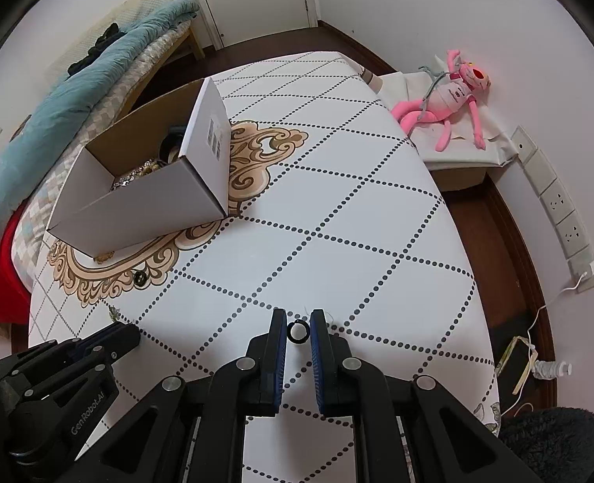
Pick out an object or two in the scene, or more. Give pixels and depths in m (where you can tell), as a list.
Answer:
- black ring (298,330)
- power strip (562,220)
- table (339,208): 0.176 m
- pink plush toy (453,98): 0.484 m
- teal blanket (84,94)

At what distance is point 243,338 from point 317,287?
5.9 cm

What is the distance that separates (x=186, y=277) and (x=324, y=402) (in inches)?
5.74

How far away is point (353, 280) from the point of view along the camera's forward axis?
0.496 ft

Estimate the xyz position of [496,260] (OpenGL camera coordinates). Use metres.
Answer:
(0.601, -0.046, -0.543)

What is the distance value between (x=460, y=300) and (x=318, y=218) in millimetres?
117

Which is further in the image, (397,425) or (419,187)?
(419,187)

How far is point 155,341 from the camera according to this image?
151 millimetres

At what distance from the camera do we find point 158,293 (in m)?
0.168

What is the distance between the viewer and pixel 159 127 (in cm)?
20.8

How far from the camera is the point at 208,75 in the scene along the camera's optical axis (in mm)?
1300

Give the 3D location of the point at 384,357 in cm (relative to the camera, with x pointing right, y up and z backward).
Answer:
(5.3, -7.0, -12.7)

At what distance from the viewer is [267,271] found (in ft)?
0.535

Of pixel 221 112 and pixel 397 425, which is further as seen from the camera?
pixel 221 112

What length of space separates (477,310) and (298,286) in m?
0.127

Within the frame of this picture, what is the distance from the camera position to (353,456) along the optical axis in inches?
4.00

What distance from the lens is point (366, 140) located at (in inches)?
7.95

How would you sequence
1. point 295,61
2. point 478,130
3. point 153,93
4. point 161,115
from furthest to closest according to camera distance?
point 153,93, point 478,130, point 295,61, point 161,115
